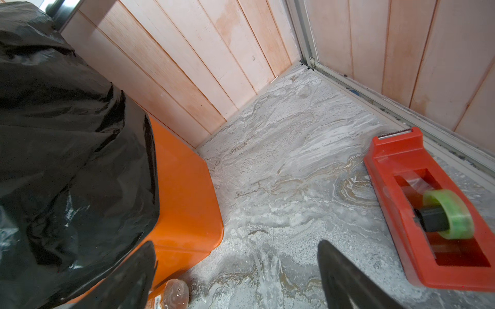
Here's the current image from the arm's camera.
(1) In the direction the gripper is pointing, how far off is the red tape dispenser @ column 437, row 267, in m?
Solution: 0.025 m
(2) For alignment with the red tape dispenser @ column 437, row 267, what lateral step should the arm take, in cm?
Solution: 17.2 cm right
